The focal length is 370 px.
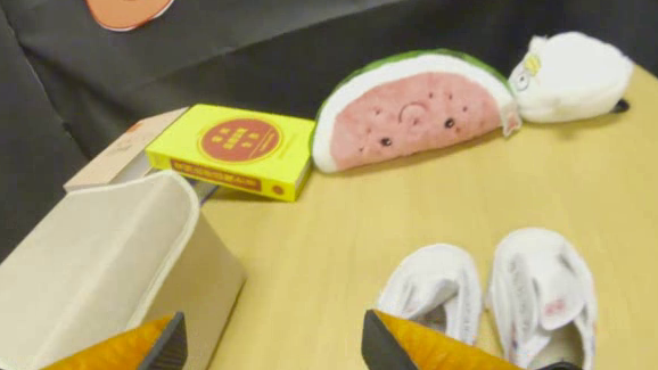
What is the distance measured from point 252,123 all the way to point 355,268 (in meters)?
0.355

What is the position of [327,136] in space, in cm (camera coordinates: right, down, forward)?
(-0.2, -7.7, 50.5)

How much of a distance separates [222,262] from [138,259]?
109 millimetres

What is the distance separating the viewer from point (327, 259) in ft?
1.313

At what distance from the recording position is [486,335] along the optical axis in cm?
26.0

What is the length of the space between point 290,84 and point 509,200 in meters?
0.567

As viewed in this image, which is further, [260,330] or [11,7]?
[11,7]

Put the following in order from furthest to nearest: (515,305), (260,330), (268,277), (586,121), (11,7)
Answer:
1. (11,7)
2. (586,121)
3. (268,277)
4. (260,330)
5. (515,305)

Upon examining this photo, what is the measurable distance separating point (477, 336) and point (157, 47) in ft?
2.957

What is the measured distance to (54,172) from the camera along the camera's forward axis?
902 millimetres

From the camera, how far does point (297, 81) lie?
0.783m

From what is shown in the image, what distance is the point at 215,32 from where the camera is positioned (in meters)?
0.729

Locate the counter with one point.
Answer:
(635,191)

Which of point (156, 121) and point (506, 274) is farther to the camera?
point (156, 121)

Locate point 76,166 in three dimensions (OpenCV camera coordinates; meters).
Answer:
(-0.799, -0.050, 0.971)

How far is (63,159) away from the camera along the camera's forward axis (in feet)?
3.047

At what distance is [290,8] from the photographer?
68.1 centimetres

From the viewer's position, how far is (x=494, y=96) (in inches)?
18.26
